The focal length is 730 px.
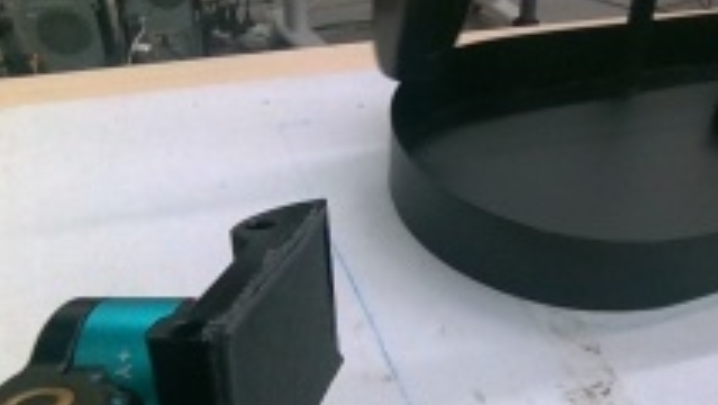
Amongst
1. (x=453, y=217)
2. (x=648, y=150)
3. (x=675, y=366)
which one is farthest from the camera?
(x=648, y=150)

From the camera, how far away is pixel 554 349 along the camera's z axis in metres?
0.221

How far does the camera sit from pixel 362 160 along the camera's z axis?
0.315 metres

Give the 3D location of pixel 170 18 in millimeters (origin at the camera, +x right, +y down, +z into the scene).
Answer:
(-365, -364, 1578)

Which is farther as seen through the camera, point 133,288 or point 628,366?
point 133,288

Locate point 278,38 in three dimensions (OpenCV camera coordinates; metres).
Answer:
(-0.187, -0.397, 1.881)

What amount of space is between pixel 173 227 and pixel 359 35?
176.3cm

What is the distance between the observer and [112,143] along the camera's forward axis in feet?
1.080

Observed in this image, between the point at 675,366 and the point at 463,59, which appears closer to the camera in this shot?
the point at 675,366

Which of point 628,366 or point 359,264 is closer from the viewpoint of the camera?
point 628,366

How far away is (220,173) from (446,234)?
105 millimetres

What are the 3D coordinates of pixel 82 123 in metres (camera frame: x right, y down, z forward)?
(-0.116, -0.033, 0.343)

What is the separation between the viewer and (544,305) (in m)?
0.238

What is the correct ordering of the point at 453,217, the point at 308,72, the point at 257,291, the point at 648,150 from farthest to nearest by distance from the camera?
the point at 308,72 → the point at 648,150 → the point at 453,217 → the point at 257,291

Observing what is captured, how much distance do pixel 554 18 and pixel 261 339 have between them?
212.7 cm

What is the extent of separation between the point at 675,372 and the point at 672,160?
0.129 metres

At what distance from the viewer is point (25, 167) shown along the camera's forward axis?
12.37 inches

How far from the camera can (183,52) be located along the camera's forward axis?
1620 mm

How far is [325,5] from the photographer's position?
7.062 feet

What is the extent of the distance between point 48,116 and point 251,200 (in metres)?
0.112

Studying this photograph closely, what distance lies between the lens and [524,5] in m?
1.267

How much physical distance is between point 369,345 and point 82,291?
0.310ft

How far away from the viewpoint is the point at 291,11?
72.33 inches
